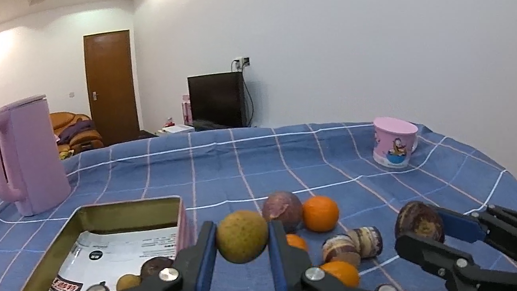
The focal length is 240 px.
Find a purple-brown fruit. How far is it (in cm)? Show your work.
Location: (283, 212)
Opposite edges: (266, 199), (302, 220)
Size in the image = sqrt((302 - 266)^2 + (220 - 199)^2) = 42 px
True size: about 4.9 cm
Depth = focal length * true size / size in the image = 240 * 4.9 / 42 = 28.0 cm
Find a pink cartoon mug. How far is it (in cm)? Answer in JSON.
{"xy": [393, 142], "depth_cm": 40.7}
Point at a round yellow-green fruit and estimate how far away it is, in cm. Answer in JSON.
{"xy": [241, 242], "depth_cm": 10.6}
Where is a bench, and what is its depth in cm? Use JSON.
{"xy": [233, 173], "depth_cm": 44.9}
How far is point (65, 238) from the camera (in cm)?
21.9
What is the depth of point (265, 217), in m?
0.269
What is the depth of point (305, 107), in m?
1.437
